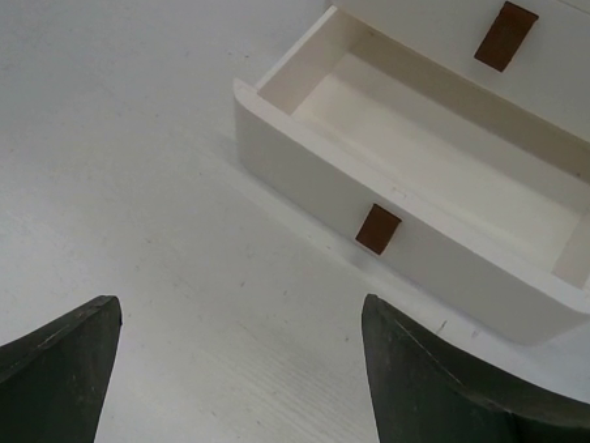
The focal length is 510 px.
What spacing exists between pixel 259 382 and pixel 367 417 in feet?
0.241

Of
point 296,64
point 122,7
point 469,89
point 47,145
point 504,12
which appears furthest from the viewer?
point 122,7

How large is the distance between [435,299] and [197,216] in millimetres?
184

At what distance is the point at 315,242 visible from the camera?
0.381m

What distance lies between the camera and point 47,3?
47.5cm

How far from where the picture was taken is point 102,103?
1.398 feet

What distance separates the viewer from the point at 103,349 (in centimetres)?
13.1

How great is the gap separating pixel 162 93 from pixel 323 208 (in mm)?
176

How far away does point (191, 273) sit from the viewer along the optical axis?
36.3 cm

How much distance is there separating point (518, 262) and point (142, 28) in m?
0.372

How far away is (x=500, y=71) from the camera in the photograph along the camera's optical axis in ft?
1.078

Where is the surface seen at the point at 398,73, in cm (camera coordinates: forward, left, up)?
(44.8, -8.7, 12.5)

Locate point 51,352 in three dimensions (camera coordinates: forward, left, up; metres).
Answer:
(0.098, 0.049, -0.026)

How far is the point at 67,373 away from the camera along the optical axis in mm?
105

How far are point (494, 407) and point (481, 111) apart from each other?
40.1 centimetres

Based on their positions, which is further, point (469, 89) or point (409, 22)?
point (469, 89)

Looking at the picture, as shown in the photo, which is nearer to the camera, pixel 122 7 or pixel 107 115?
pixel 107 115

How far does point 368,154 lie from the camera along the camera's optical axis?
41.3 centimetres

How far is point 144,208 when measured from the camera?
1.259 feet

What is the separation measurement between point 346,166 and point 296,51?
99 mm

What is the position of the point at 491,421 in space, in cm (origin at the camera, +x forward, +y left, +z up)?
(6.8, -2.6, -2.6)

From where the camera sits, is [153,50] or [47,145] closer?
[47,145]

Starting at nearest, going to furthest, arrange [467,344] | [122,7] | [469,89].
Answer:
[467,344] → [469,89] → [122,7]
